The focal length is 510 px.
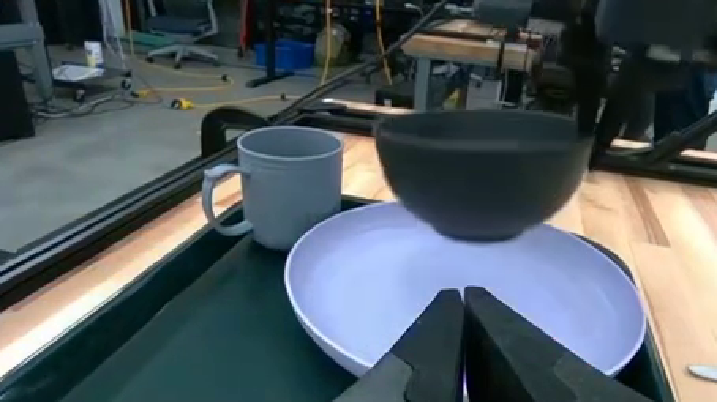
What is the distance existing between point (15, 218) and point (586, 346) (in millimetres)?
2569

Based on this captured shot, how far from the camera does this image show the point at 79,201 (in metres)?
2.521

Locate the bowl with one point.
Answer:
(480,171)

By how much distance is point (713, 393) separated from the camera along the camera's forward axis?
30.6 cm

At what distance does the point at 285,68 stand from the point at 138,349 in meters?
4.816

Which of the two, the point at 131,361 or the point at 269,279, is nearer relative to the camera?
the point at 131,361

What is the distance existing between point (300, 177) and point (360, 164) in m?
0.267

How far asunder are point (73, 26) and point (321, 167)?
15.770 ft

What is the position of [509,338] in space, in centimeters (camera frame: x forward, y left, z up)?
(7.7, -2.4, -2.2)

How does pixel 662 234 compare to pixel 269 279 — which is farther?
pixel 662 234

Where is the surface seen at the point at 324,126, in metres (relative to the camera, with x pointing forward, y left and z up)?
(0.850, 0.052, 0.120)

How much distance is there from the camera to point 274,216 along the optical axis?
1.411ft

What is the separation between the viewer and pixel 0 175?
2.749m

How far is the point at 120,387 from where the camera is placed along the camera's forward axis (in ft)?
1.024

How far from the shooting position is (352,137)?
792 mm

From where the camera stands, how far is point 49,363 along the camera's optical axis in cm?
30.8

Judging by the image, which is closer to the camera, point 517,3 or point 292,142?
point 517,3

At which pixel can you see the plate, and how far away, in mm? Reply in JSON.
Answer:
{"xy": [544, 289], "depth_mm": 407}

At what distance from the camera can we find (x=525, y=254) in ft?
1.464
